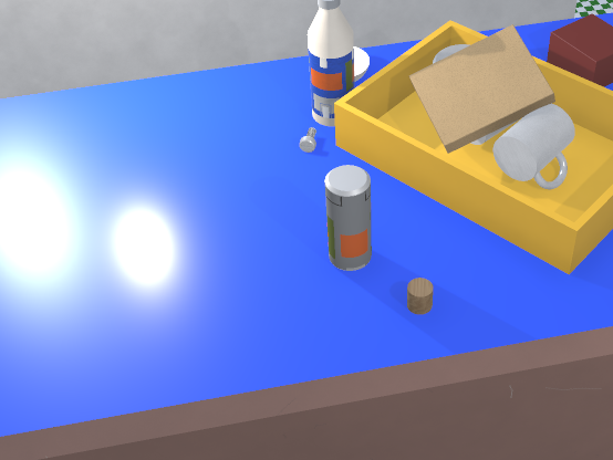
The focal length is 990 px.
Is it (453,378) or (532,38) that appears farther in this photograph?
(532,38)

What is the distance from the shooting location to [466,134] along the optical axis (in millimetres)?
1282

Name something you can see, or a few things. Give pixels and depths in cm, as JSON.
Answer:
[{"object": "box", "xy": [481, 89], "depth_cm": 129.9}, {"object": "bottle", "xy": [330, 58], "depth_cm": 133.6}, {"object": "mug", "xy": [536, 145], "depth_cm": 124.1}, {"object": "cylinder", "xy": [419, 295], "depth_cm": 114.6}]

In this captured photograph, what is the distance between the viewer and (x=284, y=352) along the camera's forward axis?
1.141m

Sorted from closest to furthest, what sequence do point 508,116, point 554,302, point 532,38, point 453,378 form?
point 453,378 → point 554,302 → point 508,116 → point 532,38

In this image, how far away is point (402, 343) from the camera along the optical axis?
1140 millimetres

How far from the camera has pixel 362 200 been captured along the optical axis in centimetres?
114.1

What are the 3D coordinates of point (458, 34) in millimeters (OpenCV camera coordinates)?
(225, -289, 1456)

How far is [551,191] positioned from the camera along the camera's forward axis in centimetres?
129.8

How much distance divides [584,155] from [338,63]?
1.182 feet

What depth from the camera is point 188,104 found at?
4.841ft

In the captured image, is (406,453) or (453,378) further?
(406,453)

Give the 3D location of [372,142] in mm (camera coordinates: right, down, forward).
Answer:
(88, -118, 1328)

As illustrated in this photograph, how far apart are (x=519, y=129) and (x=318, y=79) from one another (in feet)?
0.958

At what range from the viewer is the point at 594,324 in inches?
45.01

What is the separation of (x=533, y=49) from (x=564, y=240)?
46.8 cm

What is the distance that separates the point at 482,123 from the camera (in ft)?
4.202

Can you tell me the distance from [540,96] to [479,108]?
0.079m
